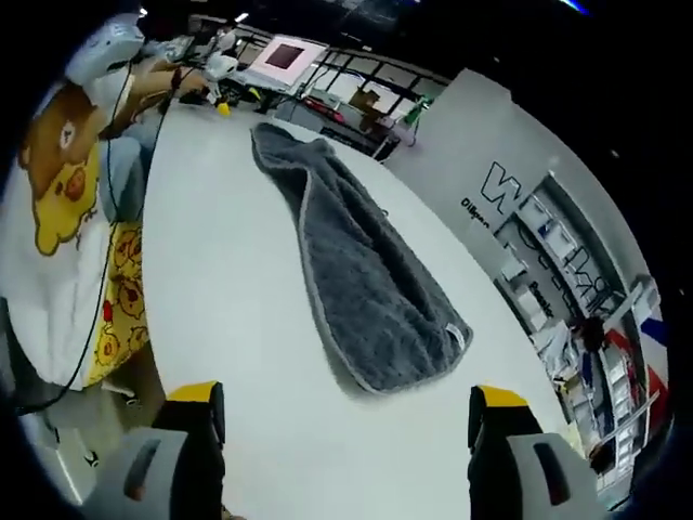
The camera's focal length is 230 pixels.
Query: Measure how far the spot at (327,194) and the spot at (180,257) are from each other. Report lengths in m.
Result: I get 0.243 m.
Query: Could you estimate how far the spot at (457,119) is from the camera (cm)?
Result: 220.1 cm.
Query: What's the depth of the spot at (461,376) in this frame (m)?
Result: I'd say 0.297 m.
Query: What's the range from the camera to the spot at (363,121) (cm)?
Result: I'd say 256.2 cm.
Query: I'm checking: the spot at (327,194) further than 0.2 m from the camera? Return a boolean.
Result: true
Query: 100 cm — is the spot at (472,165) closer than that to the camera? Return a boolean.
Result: false
